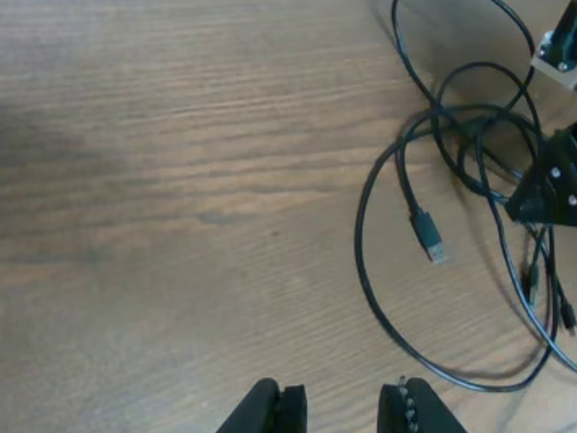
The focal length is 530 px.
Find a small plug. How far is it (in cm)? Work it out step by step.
Location: (428, 235)
Edges: (418, 212), (440, 263)
Apparent size = √((440 - 418)² + (263 - 212)²) = 56 px
Actual size ≈ 4.4 cm
Distance from the camera = focal length · actual size / apparent size = 530 · 4.4 / 56 = 41.6 cm
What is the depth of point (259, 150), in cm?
39.3
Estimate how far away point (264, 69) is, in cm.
42.2
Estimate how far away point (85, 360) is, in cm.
29.6
